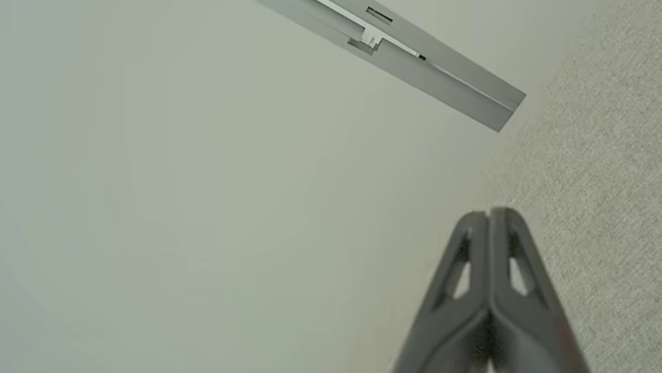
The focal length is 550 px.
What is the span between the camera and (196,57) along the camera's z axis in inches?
32.56

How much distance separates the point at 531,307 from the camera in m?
0.08

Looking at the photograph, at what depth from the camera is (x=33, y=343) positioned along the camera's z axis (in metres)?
1.22

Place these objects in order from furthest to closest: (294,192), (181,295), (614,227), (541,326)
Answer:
(181,295) → (294,192) → (614,227) → (541,326)

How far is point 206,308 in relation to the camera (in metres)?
1.11

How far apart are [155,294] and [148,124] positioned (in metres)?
0.35

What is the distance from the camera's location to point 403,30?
74.1 cm

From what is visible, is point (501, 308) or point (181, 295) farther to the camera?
point (181, 295)

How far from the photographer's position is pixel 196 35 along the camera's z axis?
31.81 inches

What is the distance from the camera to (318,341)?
1.12m

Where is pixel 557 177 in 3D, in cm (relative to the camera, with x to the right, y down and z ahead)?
(13.7, -0.5, 31.6)

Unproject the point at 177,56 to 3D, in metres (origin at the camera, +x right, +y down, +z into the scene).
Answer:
(-0.205, -0.180, 0.830)

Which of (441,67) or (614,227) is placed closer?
(614,227)

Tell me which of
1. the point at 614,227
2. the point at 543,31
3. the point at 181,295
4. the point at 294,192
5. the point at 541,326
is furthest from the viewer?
the point at 181,295

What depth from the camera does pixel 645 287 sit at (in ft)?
0.69

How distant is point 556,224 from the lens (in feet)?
0.96

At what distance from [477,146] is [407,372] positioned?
779 millimetres

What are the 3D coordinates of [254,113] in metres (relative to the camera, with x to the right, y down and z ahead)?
(-0.108, -0.108, 0.860)

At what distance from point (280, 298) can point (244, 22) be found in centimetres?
51.0

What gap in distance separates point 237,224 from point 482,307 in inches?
36.12

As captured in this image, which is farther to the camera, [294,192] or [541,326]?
[294,192]

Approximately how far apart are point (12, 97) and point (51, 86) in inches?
2.53

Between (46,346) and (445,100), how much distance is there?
93.0cm
